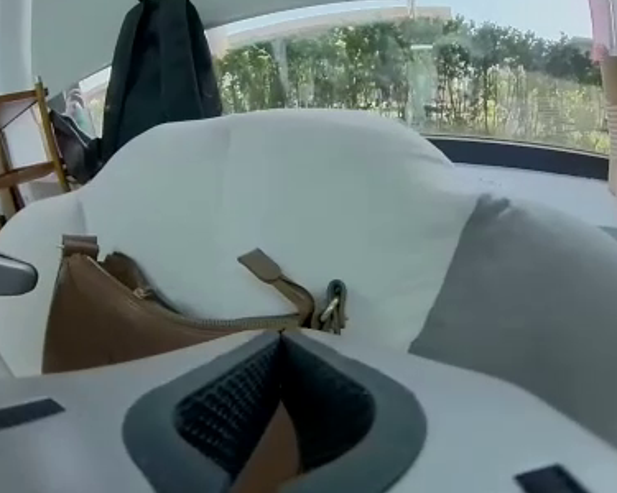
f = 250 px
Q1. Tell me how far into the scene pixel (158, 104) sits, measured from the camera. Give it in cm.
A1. 43.0

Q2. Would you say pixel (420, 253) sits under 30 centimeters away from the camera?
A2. Yes.

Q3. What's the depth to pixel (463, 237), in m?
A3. 0.178

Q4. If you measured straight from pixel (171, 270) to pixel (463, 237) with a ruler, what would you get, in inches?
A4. 10.4

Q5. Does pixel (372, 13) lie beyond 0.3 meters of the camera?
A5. Yes.

